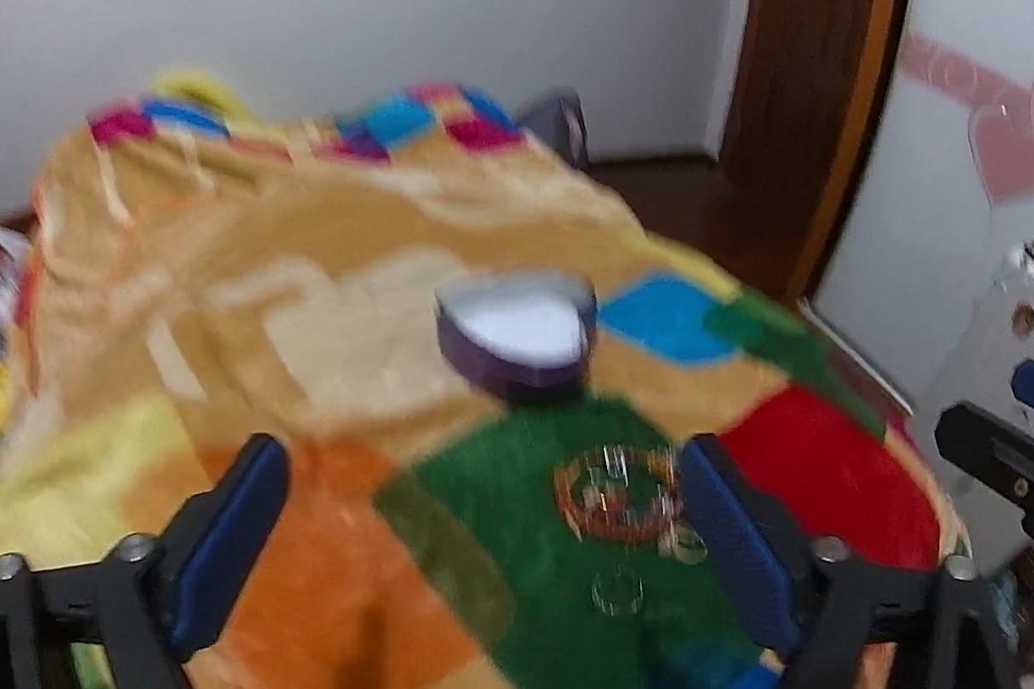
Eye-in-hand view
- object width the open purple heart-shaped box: 8.9cm.
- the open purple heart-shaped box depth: 30.0cm.
